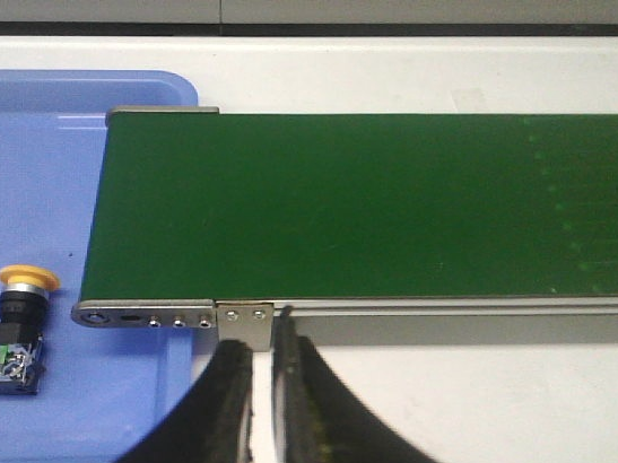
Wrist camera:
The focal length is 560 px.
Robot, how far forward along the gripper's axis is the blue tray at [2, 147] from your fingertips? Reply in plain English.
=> Around 34.9 cm to go.
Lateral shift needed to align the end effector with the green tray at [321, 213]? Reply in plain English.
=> Maybe 4.0 cm right.
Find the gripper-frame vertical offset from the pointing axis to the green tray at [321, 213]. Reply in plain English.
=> Move 2.9 cm down.
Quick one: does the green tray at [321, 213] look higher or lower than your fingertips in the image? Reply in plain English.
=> The green tray at [321, 213] is higher in the image.
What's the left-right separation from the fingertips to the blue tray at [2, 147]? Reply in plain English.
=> 20.0 cm left, more or less.
